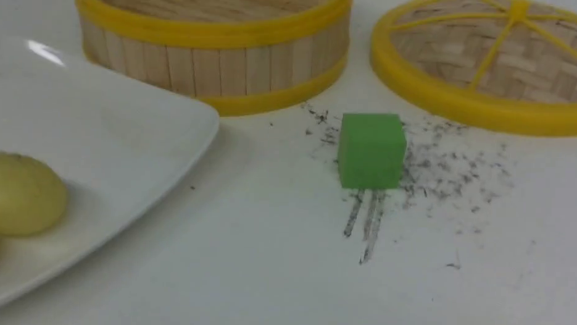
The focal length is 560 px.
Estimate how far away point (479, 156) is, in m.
0.369
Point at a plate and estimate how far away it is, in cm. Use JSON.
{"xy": [17, 97], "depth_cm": 41.3}
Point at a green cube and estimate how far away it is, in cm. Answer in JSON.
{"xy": [371, 153], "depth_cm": 32.6}
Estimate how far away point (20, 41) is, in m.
0.443
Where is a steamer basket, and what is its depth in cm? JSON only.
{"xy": [250, 54], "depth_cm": 38.1}
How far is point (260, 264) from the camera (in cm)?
29.5
